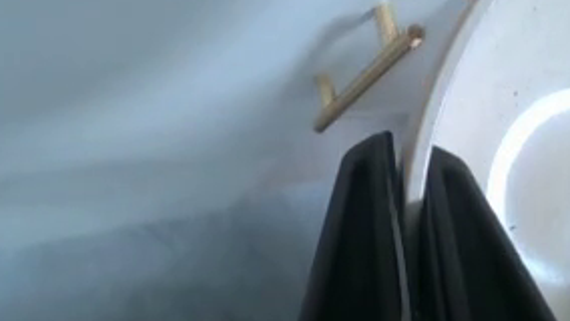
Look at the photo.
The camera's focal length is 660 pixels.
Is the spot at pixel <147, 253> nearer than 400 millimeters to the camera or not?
no
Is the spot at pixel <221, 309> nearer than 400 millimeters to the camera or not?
no
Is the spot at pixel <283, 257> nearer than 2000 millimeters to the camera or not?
yes
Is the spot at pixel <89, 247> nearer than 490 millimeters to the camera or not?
no
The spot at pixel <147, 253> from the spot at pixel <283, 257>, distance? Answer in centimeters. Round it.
20
